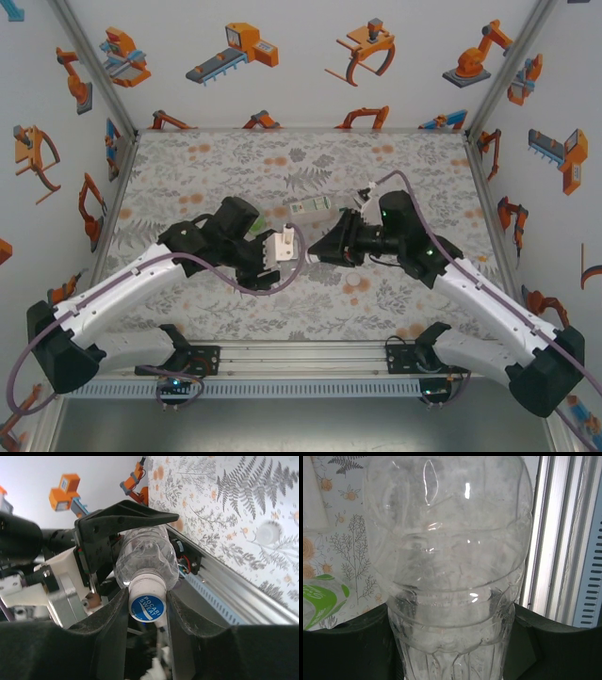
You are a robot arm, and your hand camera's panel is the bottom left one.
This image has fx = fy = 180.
**Question:** Set the gripper width for the loose white cap at [269, 533]: how wide is it? Answer in m. No need to be exact.
**Answer:** 0.04

